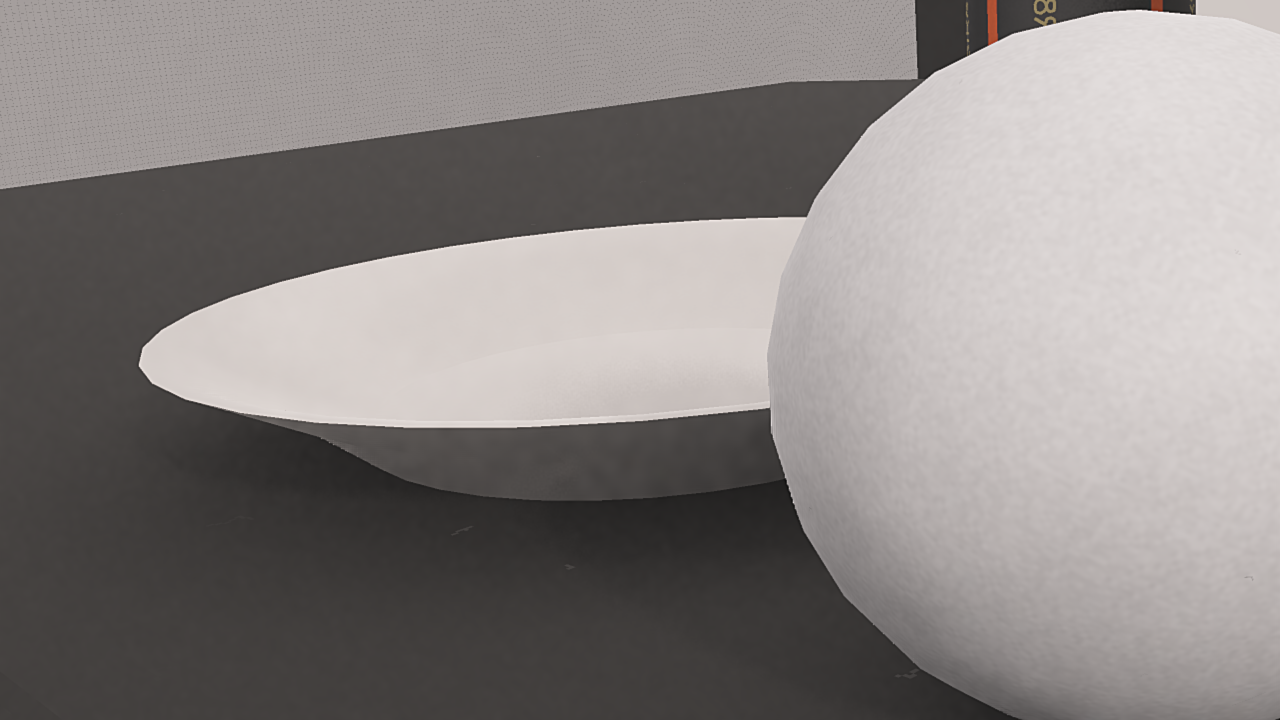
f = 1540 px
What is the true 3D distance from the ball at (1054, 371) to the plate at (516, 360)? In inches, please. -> 7.8 inches
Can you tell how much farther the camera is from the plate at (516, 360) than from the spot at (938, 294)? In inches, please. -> 7.2 inches
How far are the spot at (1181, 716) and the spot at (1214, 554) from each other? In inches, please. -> 0.8 inches
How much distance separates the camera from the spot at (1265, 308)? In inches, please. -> 4.4 inches
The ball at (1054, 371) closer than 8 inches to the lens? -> yes
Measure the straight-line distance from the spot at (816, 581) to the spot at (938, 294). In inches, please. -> 3.0 inches
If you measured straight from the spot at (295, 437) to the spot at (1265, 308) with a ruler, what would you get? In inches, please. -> 7.8 inches
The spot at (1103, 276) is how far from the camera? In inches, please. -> 4.5 inches
